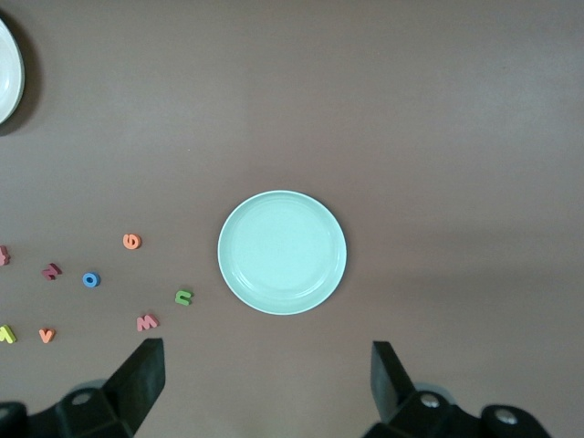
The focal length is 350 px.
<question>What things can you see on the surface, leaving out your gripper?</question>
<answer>Two plates and several small letter-shaped pieces.</answer>
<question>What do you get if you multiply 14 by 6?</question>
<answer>Multiplying 14 by 6 gives 84.</answer>
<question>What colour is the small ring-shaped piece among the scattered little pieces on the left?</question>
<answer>The small ring-shaped piece is blue.</answer>
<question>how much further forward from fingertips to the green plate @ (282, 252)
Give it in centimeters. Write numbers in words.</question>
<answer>Forty centimetres</answer>
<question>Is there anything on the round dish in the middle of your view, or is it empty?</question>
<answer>The round dish in the middle is empty.</answer>
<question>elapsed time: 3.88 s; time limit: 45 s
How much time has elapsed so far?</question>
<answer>3.88 s have elapsed so far.</answer>
